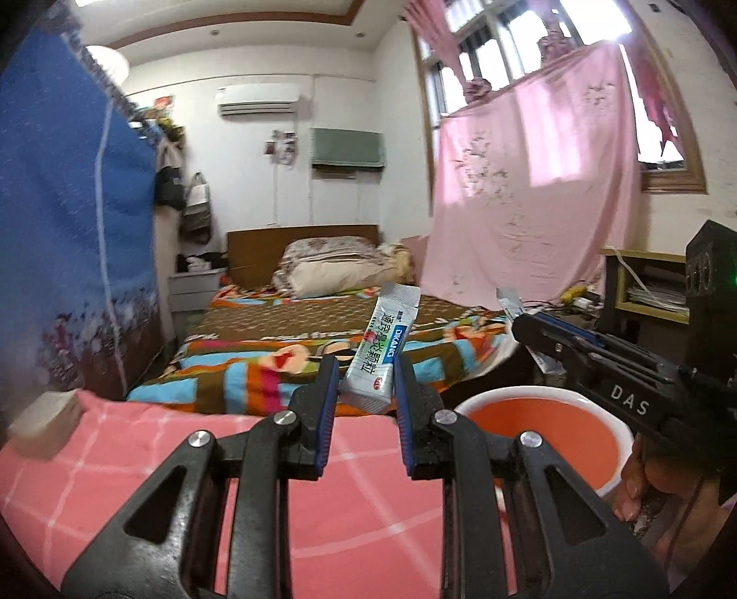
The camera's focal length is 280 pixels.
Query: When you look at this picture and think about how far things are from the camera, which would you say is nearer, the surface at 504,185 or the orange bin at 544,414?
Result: the orange bin at 544,414
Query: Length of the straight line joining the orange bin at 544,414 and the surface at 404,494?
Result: about 0.32m
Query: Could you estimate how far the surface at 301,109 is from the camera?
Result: about 2.32m
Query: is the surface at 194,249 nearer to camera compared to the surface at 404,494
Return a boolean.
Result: false
